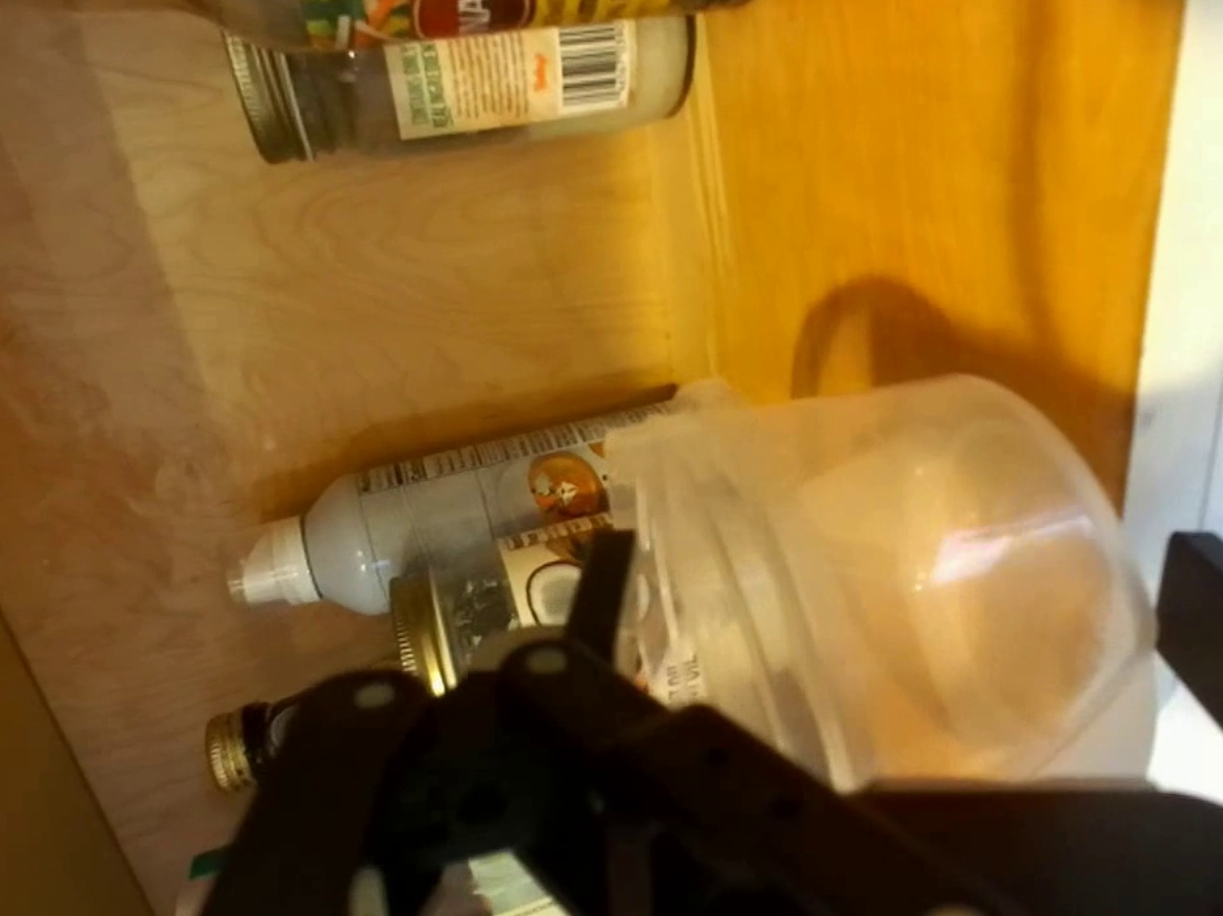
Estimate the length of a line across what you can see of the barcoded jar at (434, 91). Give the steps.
True span ≈ 14.0 cm
Opposite edges: (240, 99), (690, 81)
Apparent span = √((690 - 240)² + (99 - 81)²) = 450 px
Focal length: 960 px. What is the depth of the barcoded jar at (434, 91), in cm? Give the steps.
Depth = focal length × true span / apparent span = 960 × 14.0 / 450 = 29.9 cm
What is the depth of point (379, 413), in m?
0.401
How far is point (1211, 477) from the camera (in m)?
0.178
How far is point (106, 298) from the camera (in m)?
0.349
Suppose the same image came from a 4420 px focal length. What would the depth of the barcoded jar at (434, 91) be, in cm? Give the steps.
Depth = focal length × true span / apparent span = 4420 × 14.0 / 450 = 137.5 cm
